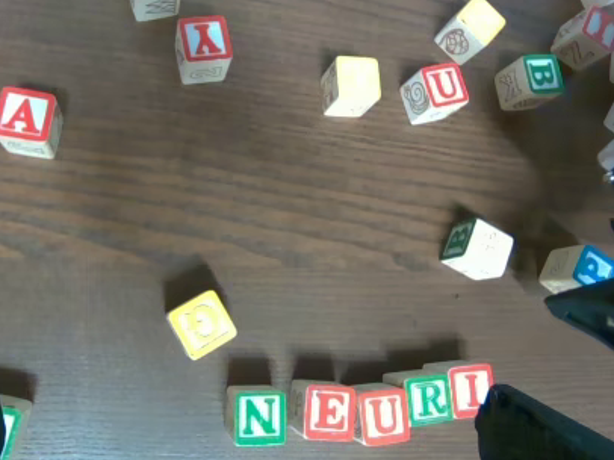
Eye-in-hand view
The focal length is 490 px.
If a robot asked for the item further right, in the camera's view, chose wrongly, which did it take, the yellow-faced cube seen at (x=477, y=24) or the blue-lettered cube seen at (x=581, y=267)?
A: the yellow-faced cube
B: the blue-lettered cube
A
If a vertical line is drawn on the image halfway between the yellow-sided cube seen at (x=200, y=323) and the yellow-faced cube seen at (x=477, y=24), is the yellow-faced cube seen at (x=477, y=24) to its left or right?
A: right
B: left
A
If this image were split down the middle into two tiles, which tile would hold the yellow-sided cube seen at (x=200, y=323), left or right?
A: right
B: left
B
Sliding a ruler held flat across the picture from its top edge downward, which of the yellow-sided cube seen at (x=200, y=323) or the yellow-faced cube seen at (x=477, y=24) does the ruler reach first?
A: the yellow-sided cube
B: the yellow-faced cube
B
